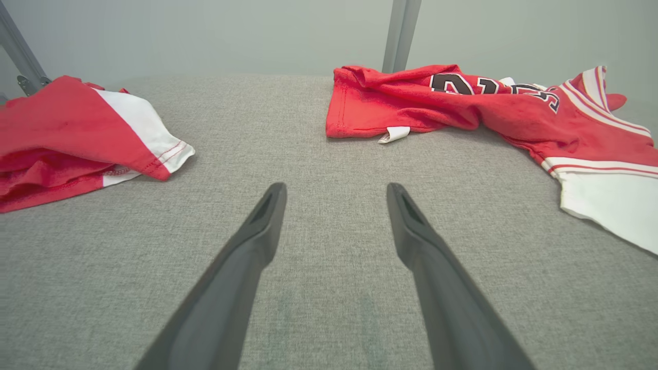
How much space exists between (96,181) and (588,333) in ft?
1.15

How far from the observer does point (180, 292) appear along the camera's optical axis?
0.14m

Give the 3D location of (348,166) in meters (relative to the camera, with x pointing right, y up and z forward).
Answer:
(0.017, 0.009, 0.221)

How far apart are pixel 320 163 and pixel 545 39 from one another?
807mm

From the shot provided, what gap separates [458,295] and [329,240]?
113mm

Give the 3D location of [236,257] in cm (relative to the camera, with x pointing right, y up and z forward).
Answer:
(-2.7, -2.3, 7.2)

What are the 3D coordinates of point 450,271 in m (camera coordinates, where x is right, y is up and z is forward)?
(0.033, -0.026, 0.069)

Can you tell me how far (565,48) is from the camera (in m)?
0.67

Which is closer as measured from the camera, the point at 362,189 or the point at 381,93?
the point at 362,189

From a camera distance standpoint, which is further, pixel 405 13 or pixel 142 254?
pixel 405 13

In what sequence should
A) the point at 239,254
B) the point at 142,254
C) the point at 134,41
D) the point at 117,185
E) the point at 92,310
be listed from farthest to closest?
the point at 134,41, the point at 117,185, the point at 142,254, the point at 92,310, the point at 239,254

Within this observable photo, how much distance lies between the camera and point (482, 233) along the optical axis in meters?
0.18

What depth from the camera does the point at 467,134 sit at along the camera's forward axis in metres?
0.27

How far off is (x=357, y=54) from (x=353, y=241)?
597mm

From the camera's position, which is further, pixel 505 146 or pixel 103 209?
pixel 505 146

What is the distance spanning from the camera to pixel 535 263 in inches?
6.48

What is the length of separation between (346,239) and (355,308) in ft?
0.14

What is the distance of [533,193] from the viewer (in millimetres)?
208

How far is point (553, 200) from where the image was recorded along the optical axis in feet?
0.67

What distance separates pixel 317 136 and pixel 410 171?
94 mm

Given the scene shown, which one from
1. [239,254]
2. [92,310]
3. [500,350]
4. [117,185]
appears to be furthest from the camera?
[117,185]

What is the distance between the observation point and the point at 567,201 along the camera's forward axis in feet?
0.65

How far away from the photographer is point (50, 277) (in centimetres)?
14.5
